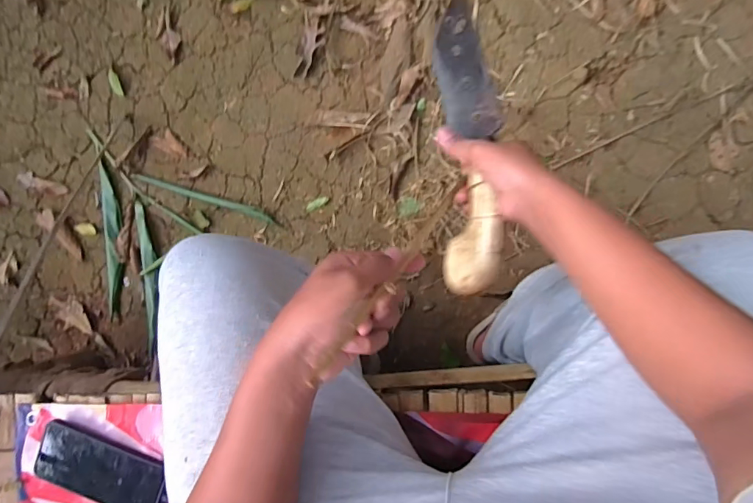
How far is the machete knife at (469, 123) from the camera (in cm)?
56.0
